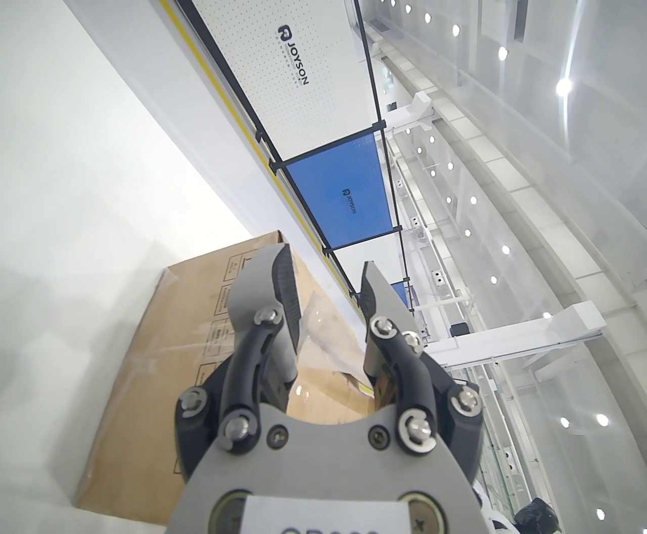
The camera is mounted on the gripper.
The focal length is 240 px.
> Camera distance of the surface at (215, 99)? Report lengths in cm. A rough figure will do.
Looking through the camera, the surface at (215, 99) is about 165 centimeters away.
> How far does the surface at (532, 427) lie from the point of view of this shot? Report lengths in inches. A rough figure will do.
The camera is separated from the surface at (532, 427) by 206 inches.
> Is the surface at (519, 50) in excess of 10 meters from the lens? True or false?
False
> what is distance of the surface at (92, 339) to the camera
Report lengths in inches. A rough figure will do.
From the lens, the surface at (92, 339) is about 8 inches away.
